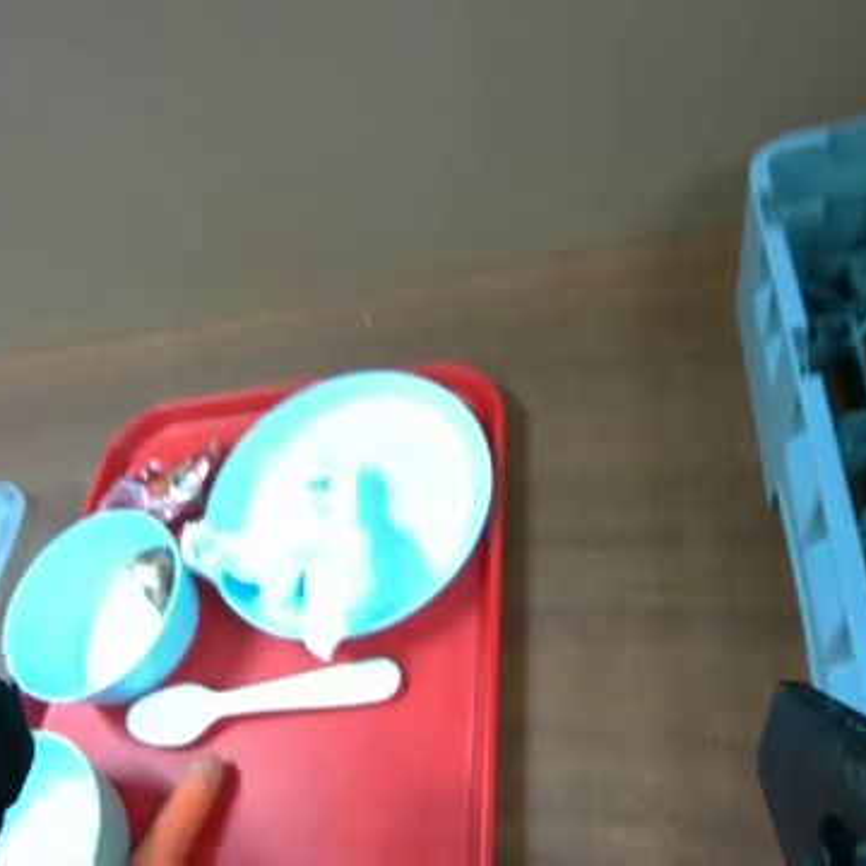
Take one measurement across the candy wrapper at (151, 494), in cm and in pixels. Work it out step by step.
Physical size ≈ 8.3 cm
Opposite edges: (102, 509), (213, 476)
Size in pixels = √((213 - 102)² + (509 - 476)²) = 116 px
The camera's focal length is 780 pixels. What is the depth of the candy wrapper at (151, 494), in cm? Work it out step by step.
Depth = focal length × physical size / size in pixels = 780 × 8.3 / 116 = 55.8 cm
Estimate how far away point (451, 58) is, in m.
0.448
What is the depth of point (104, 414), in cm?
62.9
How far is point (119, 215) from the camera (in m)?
0.575
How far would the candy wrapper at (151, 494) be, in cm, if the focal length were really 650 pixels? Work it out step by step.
Depth = focal length × physical size / size in pixels = 650 × 8.3 / 116 = 46.5 cm
